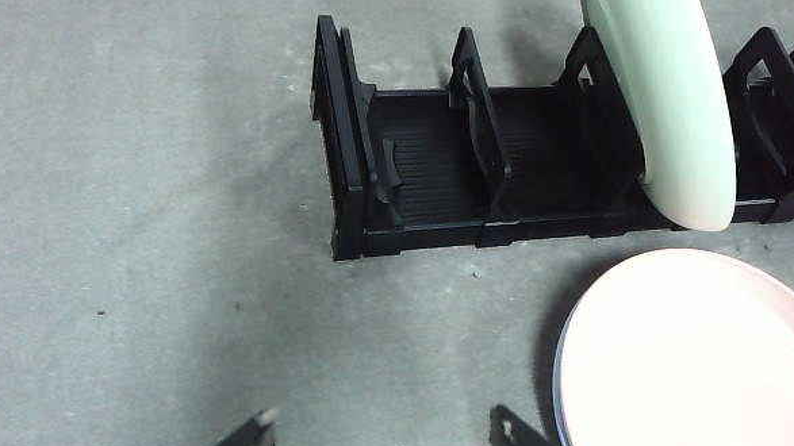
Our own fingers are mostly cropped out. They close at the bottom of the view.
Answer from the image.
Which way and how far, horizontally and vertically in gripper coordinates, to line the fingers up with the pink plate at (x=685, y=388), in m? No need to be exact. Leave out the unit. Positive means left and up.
-0.18, -0.12
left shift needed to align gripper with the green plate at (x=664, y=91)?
no
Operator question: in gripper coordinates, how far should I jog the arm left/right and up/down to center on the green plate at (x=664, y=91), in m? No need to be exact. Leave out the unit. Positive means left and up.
-0.12, 0.05
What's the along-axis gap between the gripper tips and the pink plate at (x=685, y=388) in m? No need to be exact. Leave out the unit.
0.22
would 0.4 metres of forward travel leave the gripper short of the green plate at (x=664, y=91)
no
